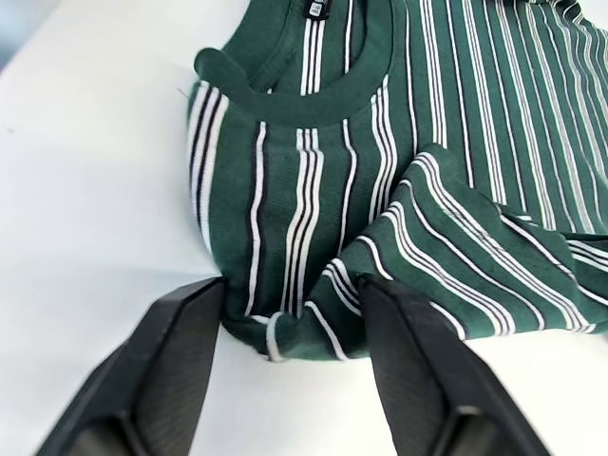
Query: Point (370, 277) is how far from the camera in cm? Leave out the unit.
Result: 9.0
Query: Has point (285, 149) got more than 5.9 cm of space between it and the camera? True or false?
Result: True
Query: Looking at this photo, would you say point (557, 101) is nearer to the camera than point (430, 114)? True or false?
Result: False
Query: Ranking point (380, 74) and point (109, 249) by distance from the camera, which comes out farther?
Result: point (380, 74)
Query: What is the depth value of point (584, 192) in cm? Leave out the unit.
Result: 18.9
Query: How long would a straight line from point (430, 114) to point (380, 74) be in cm? Leave out the unit.
Result: 3.5
